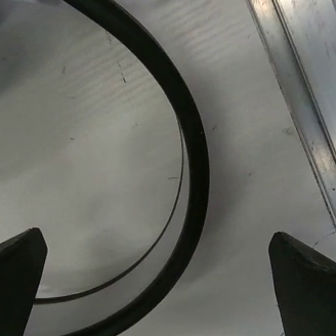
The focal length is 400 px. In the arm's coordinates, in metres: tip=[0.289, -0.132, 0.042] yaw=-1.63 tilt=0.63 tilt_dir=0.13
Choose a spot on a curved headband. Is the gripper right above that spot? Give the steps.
Curved headband: at (194, 151)
Where the gripper would land: (168, 218)
Gap right in the image ~ 0.014 m
Gap up in the image ~ 0.035 m
Image right, in the arm's axes = (cos(yaw), sin(yaw)) = (cos(-1.63), sin(-1.63)) = (-0.059, -0.998)
Image up, in the arm's axes = (-sin(yaw), cos(yaw)) = (0.998, -0.059)
Move = gap right * image right + gap up * image up = 0.014 * (-0.059, -0.998) + 0.035 * (0.998, -0.059) = (0.034, -0.016) m
New position = tip + move = (0.289, -0.132) + (0.034, -0.016) = (0.323, -0.148) m
Distance to move = sqrt(0.034**2 + (-0.016)**2) = 0.038 m
Lined up (within 0.02 m)? 0.038 >= 0.02, so no
